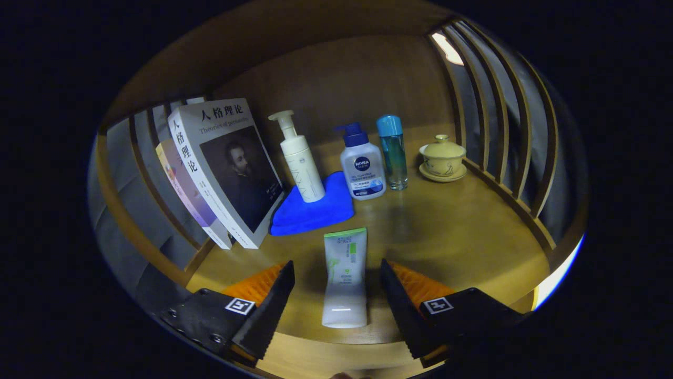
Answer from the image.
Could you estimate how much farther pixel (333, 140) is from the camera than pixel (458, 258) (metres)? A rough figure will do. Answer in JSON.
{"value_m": 0.19}
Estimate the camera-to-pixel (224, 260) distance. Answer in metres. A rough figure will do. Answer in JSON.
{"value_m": 0.22}
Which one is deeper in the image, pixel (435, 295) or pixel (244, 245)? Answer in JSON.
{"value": "pixel (244, 245)"}
